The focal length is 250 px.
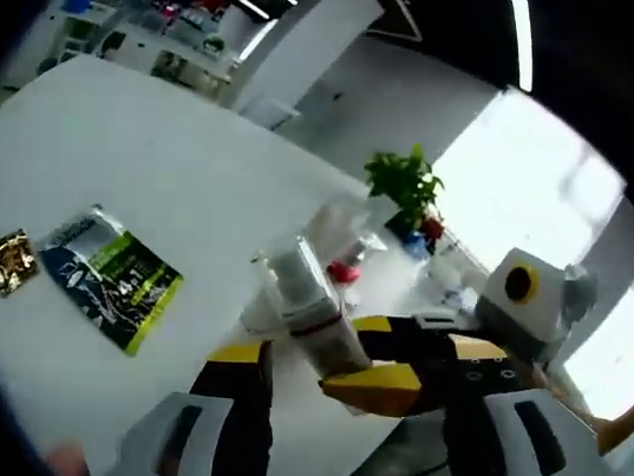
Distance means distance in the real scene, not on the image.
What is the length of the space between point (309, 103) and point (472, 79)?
2.202 metres

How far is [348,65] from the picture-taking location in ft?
9.533

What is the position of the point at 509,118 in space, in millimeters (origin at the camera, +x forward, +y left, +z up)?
(1830, -1985, 1280)

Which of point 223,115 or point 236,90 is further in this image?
point 236,90

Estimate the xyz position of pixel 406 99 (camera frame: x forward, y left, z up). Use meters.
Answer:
(2.485, -1.011, 1.638)

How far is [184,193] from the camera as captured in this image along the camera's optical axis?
1.208 feet

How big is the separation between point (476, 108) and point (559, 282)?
9.487 feet

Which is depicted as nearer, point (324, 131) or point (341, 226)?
point (341, 226)

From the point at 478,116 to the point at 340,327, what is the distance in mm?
2897

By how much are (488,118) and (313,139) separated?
2.185m

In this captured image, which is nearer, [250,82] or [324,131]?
[250,82]

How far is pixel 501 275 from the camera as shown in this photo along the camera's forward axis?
14.5 centimetres

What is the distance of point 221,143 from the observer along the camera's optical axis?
2.040 ft

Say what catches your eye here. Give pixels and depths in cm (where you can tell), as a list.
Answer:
- round white table [125,157]
- green-and-black sachet [112,275]
- small gold packet [13,261]
- potted plant [406,187]: 93.2 cm

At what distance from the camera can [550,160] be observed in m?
1.559

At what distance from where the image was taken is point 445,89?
2.235 meters

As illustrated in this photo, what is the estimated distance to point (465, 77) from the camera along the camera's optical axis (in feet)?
6.873

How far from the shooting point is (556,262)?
1.495 metres
